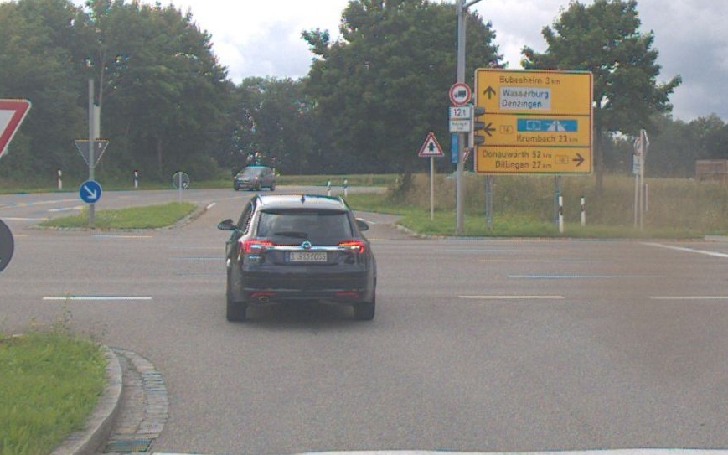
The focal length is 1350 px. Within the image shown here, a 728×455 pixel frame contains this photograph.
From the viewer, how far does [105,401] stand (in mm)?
9740

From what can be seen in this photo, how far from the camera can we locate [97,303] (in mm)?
18730

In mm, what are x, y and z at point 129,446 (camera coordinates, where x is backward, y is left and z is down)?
(-8953, 1507, 1348)

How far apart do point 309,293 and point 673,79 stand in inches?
1683

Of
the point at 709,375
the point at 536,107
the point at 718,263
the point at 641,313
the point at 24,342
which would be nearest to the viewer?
the point at 709,375

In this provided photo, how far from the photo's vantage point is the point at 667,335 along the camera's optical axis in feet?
51.8

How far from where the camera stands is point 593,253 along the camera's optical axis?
3021 cm

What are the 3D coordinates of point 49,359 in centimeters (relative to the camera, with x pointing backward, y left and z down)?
(-1138, 255, 103)

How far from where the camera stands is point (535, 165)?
37791mm

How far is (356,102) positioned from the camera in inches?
2610

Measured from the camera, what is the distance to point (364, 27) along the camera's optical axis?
67.6 metres

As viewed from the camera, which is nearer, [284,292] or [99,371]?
[99,371]

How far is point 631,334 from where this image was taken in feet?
51.9

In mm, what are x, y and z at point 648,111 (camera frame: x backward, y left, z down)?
(-54237, -11569, -4521)

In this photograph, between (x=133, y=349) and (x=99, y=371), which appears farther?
(x=133, y=349)

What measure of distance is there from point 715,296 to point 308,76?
164 ft

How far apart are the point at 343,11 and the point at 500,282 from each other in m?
47.8

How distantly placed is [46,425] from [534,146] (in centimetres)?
3052

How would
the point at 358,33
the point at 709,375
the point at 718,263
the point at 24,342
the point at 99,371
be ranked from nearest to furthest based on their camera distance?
the point at 99,371, the point at 709,375, the point at 24,342, the point at 718,263, the point at 358,33

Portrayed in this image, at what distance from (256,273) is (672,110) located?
4292 centimetres

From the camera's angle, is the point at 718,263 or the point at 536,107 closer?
the point at 718,263

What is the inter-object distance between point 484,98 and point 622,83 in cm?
1695

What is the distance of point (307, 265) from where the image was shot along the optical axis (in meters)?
15.7
